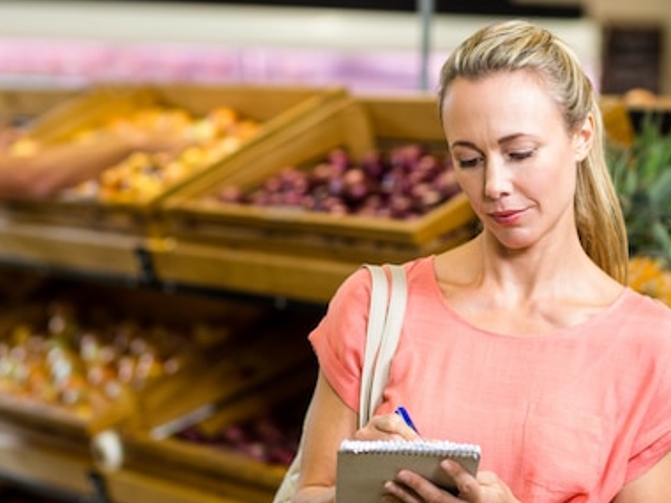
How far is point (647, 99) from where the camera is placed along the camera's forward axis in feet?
14.7

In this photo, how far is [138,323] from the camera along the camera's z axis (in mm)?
5581

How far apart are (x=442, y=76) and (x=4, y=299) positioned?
4.40 meters

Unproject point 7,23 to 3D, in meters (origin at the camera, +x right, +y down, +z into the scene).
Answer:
(-1.46, -1.02, 7.85)

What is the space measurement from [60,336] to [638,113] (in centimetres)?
216

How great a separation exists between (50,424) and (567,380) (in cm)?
278

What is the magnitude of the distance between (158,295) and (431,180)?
5.24ft

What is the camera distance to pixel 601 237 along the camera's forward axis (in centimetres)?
247

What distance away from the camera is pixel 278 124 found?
4.85 m

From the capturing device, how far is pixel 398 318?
7.77 ft

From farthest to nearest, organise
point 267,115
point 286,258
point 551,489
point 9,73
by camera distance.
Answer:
point 9,73
point 267,115
point 286,258
point 551,489

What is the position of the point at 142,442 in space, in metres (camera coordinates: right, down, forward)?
(-0.50, 0.49, 4.55)

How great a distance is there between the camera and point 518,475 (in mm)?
2287

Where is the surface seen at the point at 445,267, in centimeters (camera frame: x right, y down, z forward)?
(15, 2, 245)

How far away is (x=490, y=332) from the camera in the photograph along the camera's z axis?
2.34 metres

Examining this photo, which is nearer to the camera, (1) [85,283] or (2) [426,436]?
(2) [426,436]

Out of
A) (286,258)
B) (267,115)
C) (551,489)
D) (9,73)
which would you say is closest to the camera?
(551,489)

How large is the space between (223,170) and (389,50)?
4.19 m

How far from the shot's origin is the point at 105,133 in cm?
508

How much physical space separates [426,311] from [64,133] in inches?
138

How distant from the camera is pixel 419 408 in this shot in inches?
91.3

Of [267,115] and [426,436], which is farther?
[267,115]

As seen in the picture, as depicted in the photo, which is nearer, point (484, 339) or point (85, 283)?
point (484, 339)
